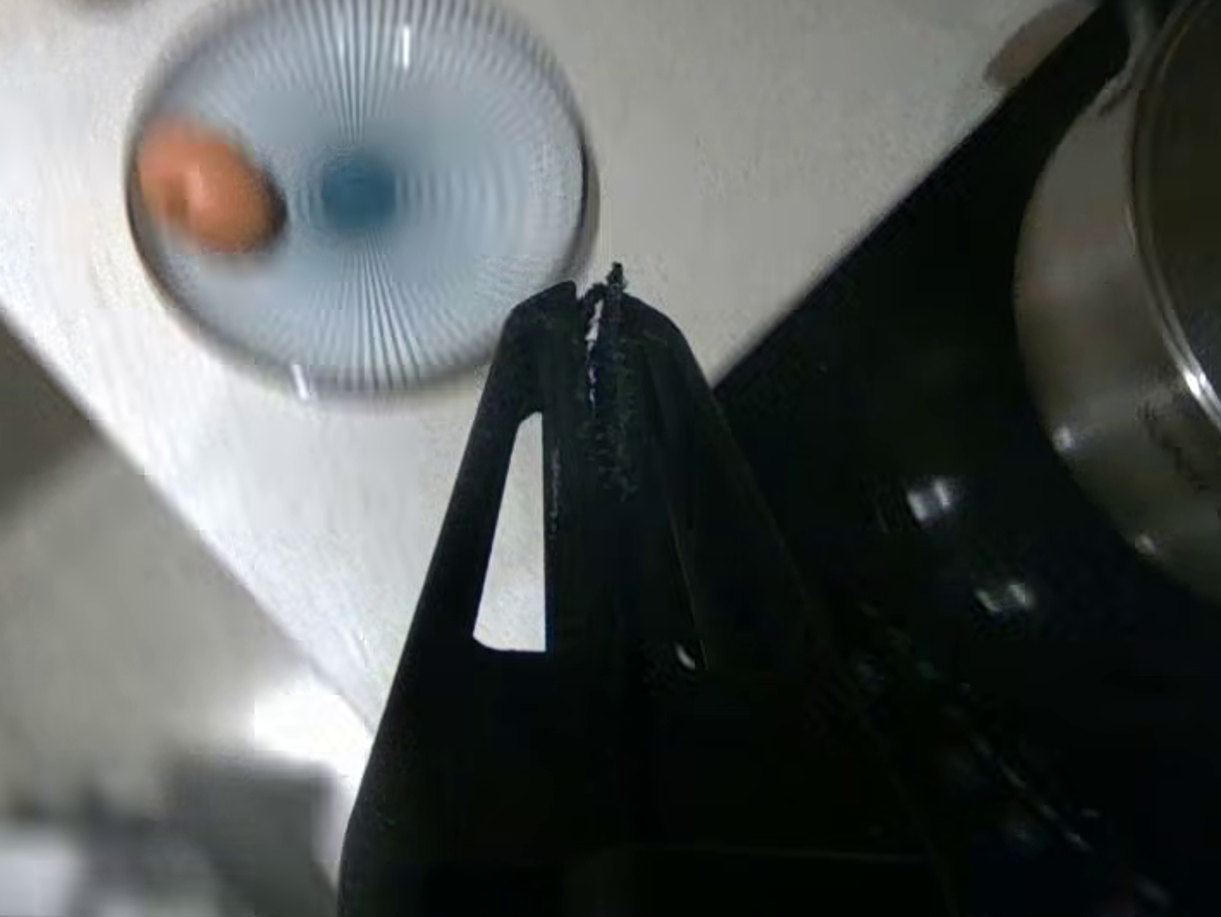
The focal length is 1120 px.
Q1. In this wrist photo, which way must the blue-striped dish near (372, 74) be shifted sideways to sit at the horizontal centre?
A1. right

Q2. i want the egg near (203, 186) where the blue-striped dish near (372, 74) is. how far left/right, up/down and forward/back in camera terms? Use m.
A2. 0.057 right / 0.055 up / 0.054 forward

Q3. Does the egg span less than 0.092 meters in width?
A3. yep

